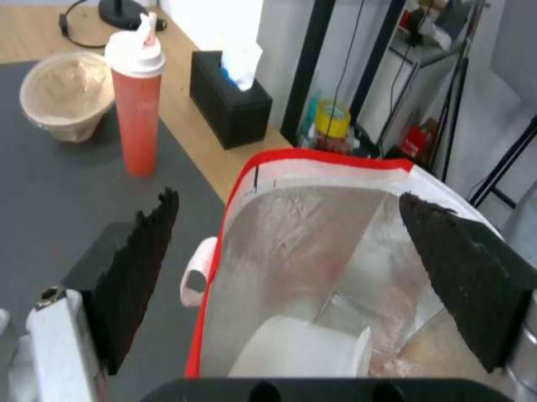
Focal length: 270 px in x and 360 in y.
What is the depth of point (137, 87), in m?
0.430
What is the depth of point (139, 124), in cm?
46.9
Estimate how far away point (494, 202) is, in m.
2.198
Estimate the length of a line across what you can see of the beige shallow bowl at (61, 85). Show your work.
Physical size ≈ 15.9 cm
Edges: (33, 65), (104, 116)
Size in pixels = √((104 − 33)² + (116 − 65)²) = 87 px
